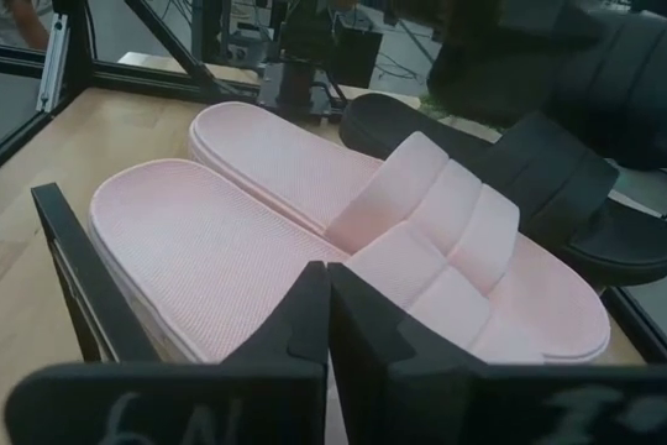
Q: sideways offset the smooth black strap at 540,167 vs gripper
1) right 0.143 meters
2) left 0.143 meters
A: 1
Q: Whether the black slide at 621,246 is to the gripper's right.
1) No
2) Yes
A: 2
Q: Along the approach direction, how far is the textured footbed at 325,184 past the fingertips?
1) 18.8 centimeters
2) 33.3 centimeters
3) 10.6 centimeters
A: 3
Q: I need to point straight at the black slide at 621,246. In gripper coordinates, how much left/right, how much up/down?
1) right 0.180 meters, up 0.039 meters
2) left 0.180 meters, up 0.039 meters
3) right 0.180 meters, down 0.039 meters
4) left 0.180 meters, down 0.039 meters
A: 3
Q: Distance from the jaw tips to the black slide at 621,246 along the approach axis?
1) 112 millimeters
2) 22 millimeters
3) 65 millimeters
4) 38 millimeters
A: 1
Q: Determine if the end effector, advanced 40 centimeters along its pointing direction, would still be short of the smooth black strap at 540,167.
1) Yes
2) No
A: 2
